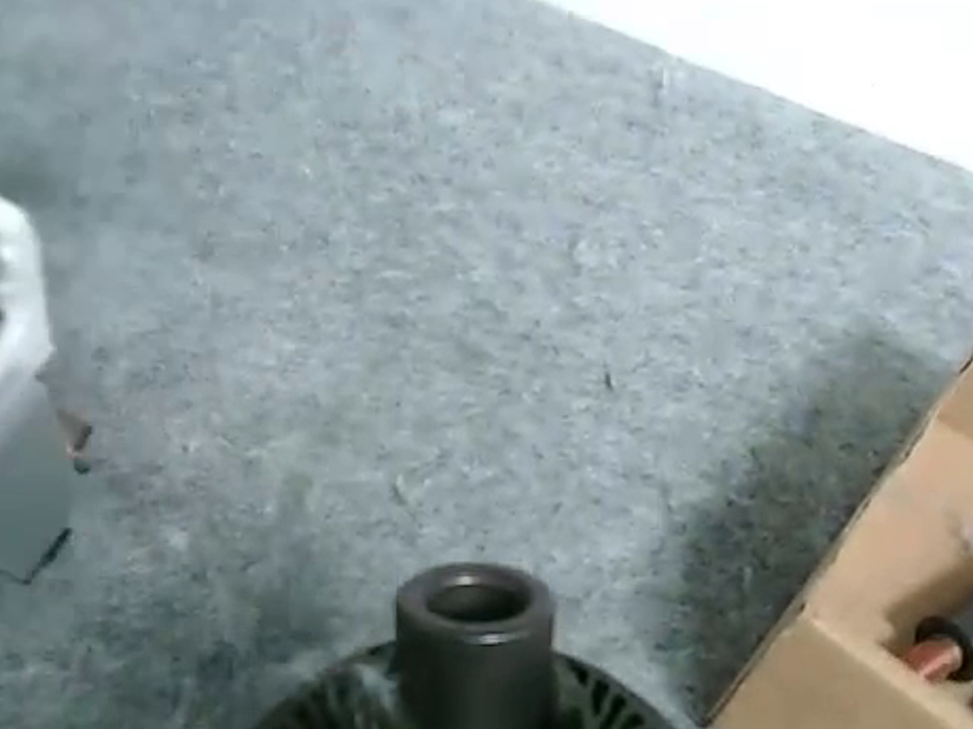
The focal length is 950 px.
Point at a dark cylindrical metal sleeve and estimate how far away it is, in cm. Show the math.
Pixel: (448, 674)
Opposite edges: (408, 723), (545, 723)
Span in the image = 545 - 408 = 137 px
Actual span ≈ 1.5 cm
Distance = focal length · actual span / span in the image = 950 · 1.5 / 137 = 10.4 cm
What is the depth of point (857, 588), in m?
0.248
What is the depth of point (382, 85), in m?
0.354
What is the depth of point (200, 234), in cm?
28.3
